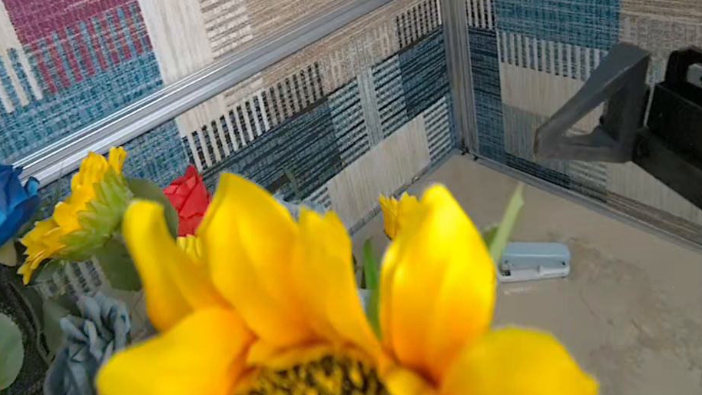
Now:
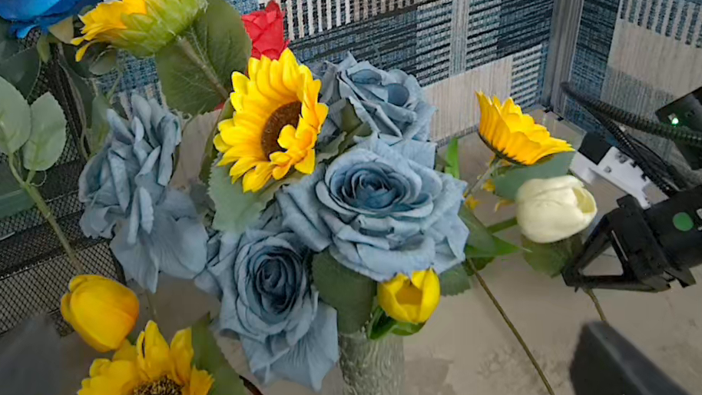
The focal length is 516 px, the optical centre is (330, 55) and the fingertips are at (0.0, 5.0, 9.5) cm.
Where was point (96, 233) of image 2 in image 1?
out of view
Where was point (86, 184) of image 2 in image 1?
[51, 393]
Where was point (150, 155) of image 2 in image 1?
[106, 350]
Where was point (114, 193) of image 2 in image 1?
out of view
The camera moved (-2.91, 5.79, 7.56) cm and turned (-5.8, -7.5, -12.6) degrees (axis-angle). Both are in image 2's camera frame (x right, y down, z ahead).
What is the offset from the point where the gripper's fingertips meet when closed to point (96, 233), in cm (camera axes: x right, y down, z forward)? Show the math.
Same point in image 1: out of view, so can't triangulate
Estimated depth ≈ 27.6 cm
Right of the camera ≈ -12.5 cm
Down from the camera ≈ 8.9 cm
From the fingertips = (right, down, depth) − fingertips = (-12.5, 8.9, 27.6) − (0.0, 5.0, 9.5) = (-12.5, 3.9, 18.1) cm
Between the fingers? no
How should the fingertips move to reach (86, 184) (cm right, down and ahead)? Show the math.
Same point in image 1: (51, 393)
Lens distortion: small, but non-square pixels can throw off triangulation
Estimated depth ≈ 29.2 cm
Right of the camera ≈ -13.8 cm
Down from the camera ≈ 6.9 cm
From the fingertips = (right, down, depth) − fingertips = (-13.8, 6.9, 29.2) − (0.0, 5.0, 9.5) = (-13.8, 1.9, 19.7) cm
Between the fingers? no
